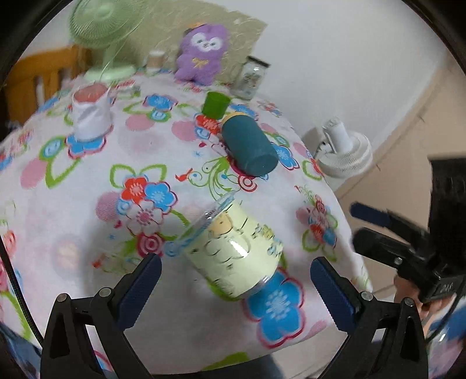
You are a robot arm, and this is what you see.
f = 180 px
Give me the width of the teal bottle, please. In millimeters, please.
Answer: 63 mm, roughly.
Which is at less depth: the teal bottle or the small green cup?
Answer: The teal bottle is closer to the camera.
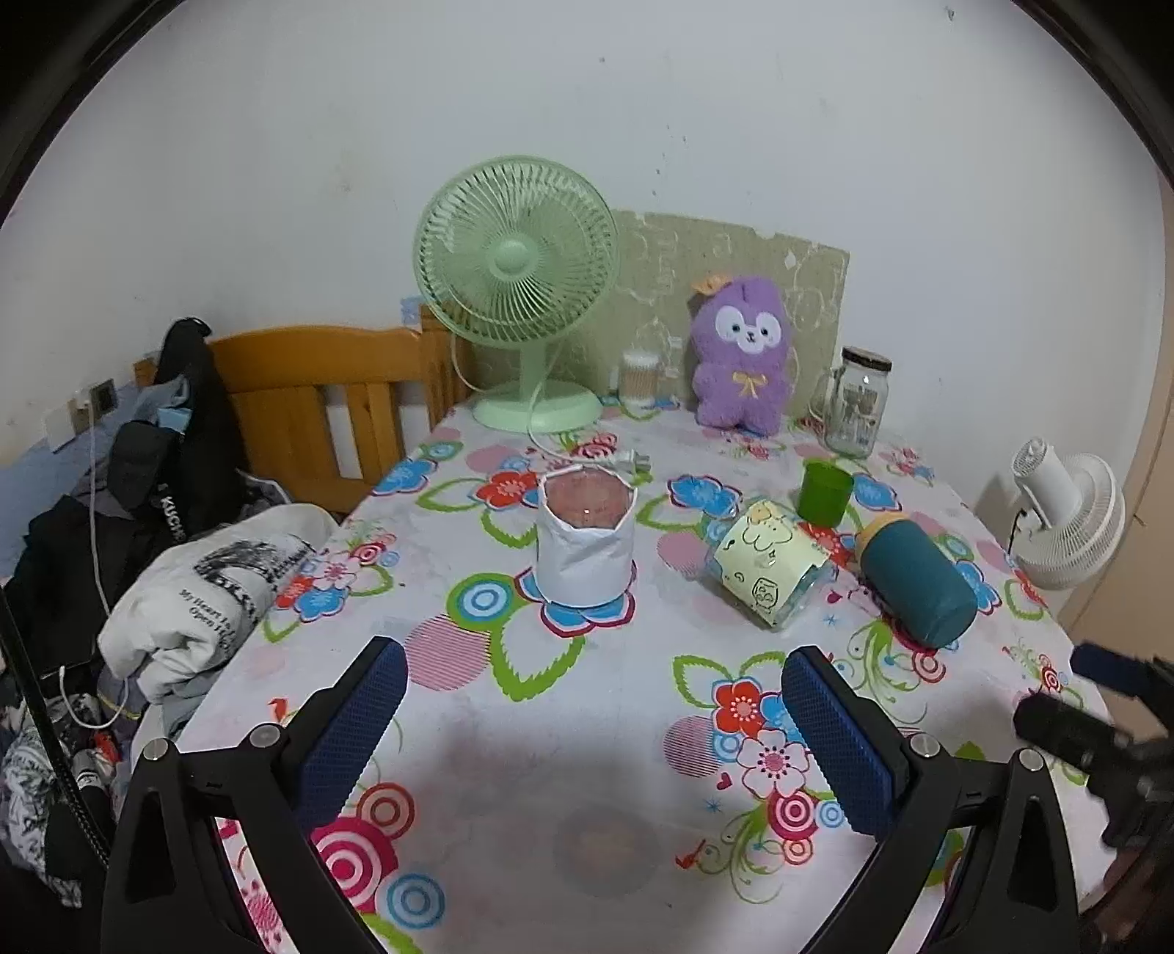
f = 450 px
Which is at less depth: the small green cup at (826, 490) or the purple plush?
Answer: The small green cup is closer to the camera.
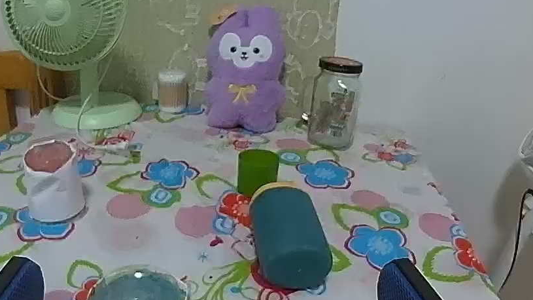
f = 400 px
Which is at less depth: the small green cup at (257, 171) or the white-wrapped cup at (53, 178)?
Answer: The white-wrapped cup is closer to the camera.
